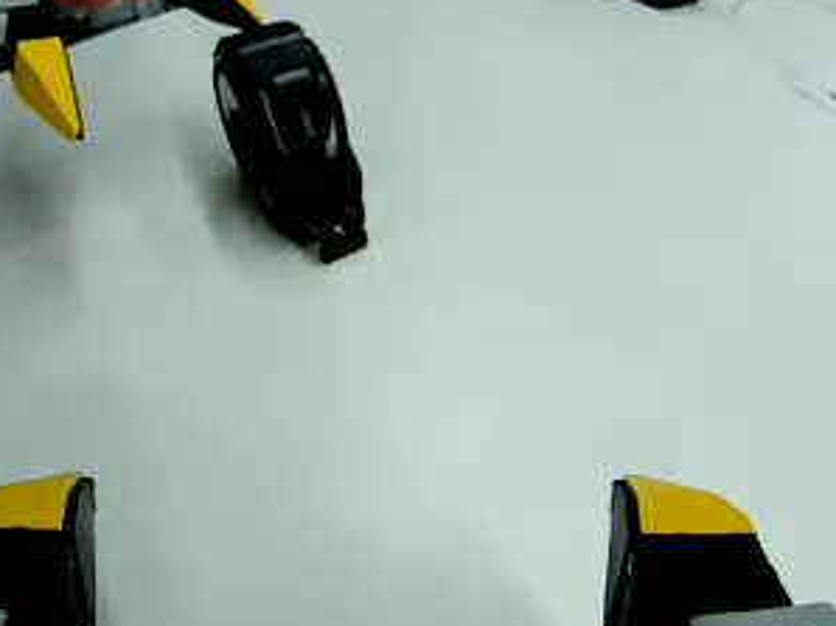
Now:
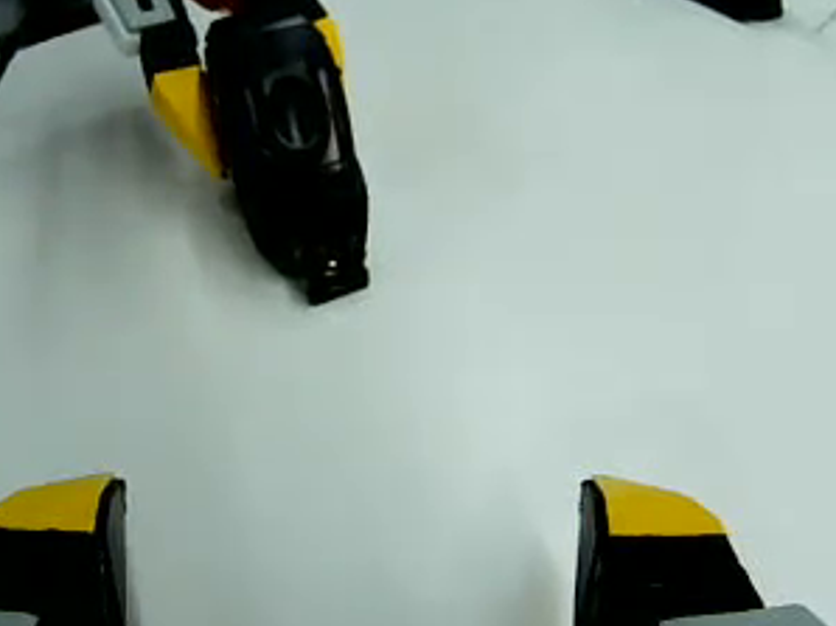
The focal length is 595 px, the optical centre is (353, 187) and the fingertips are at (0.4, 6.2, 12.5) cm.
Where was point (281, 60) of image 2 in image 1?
[286, 67]
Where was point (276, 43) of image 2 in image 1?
[279, 54]
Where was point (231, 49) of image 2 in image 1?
[239, 60]
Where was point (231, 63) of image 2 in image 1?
[238, 67]
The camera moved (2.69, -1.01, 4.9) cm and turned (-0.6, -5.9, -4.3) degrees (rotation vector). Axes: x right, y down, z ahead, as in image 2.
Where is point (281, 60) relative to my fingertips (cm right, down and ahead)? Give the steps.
Same point in image 1: (286, 67)
Lens distortion: small
Corrected for the turn = (286, 67) rotated by (0.6, 5.9, 4.3) degrees = (357, 59)
Parallax in x = 357 − 281 = 76 px
Pixels from centre = 357 − 353 = 4 px
Depth = (focal length × move right − pixels from centre × move ahead) / parallax = (595 × 2.69 − 4 × 4.9) / 76 = (1600.55 − 19.6) / 76 = 1580.95 / 76 = 20.8 cm
Right of the camera ≈ -2.6 cm
Down from the camera ≈ -4.6 cm
From the fingertips = (right, down, depth) − fingertips = (-2.6, -4.6, 20.8) − (0.4, 6.2, 12.5) = (-3.0, -10.8, 8.3) cm
Between the fingers? no
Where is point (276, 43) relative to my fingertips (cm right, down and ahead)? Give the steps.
Same point in image 1: (279, 54)
Lens distortion: small
Corrected for the turn = (279, 54) rotated by (0.6, 5.9, 4.3) degrees = (351, 45)
Parallax in x = 351 − 276 = 75 px
Pixels from centre = 351 − 353 = -2 px
Depth = (focal length × move right − pixels from centre × move ahead) / parallax = (595 × 2.69 − (-2) × 4.9) / 75 = (1600.55 − (-9.8)) / 75 = 1610.35 / 75 = 21.5 cm
Right of the camera ≈ -2.9 cm
Down from the camera ≈ -5.4 cm
From the fingertips = (right, down, depth) − fingertips = (-2.9, -5.4, 21.5) − (0.4, 6.2, 12.5) = (-3.3, -11.6, 9.0) cm
Between the fingers? no
